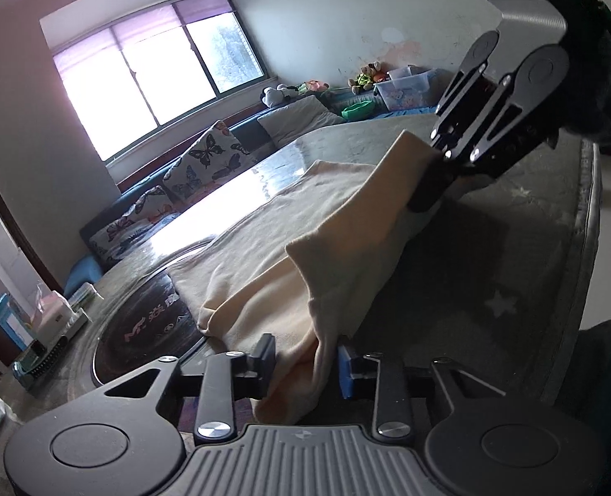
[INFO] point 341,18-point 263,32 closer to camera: point 341,18
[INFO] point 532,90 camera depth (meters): 0.10
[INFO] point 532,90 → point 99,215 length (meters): 2.18
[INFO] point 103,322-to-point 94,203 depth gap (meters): 1.37
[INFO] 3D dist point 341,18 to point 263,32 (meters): 1.06
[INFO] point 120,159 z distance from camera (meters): 2.28
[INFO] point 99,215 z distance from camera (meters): 1.70
